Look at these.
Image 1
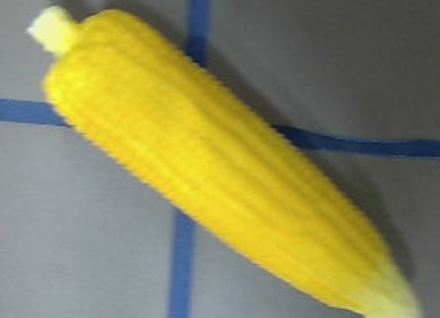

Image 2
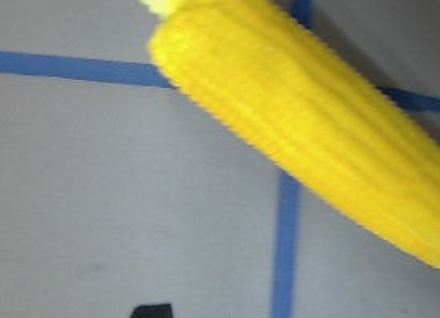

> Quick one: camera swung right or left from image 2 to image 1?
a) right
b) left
a)
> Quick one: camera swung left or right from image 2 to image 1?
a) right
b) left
a)
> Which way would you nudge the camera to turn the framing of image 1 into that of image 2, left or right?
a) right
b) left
b)
